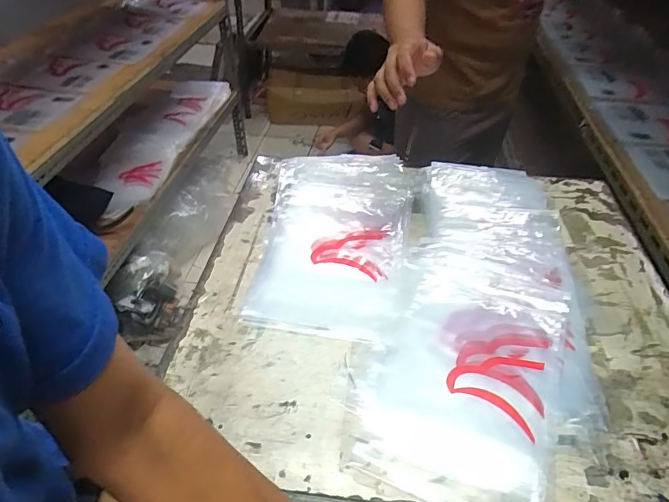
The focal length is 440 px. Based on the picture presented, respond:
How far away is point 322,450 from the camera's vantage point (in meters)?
0.490

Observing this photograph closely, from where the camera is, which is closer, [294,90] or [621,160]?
[621,160]

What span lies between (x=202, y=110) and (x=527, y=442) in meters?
1.624

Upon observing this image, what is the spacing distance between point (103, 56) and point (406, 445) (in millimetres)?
1400

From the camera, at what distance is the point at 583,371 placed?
1.845 feet

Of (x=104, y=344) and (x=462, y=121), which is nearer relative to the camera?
(x=104, y=344)

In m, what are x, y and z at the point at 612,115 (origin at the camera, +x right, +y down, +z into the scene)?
(0.623, -0.303, 0.978)

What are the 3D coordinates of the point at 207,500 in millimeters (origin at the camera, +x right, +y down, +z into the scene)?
(-91, 180, 315)

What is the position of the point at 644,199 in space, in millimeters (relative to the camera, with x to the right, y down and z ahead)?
(550, -91, 776)

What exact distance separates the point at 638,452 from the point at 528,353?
0.151 metres

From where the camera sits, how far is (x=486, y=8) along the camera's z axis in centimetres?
91.9

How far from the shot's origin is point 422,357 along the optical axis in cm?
57.3

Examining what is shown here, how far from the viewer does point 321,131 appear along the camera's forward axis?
90.04 inches

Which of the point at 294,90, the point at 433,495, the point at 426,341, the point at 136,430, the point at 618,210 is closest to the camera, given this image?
the point at 136,430

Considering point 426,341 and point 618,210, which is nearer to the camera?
point 426,341

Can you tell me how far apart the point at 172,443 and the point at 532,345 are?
0.467 m

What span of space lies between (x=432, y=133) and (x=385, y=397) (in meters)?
0.768

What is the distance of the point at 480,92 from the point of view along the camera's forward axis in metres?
0.994

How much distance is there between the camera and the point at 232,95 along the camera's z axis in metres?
1.913

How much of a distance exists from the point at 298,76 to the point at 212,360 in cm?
222.0

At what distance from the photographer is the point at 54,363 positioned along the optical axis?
246mm

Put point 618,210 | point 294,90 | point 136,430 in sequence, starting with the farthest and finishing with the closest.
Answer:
point 294,90 → point 618,210 → point 136,430

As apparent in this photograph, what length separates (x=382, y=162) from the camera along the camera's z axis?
818 mm
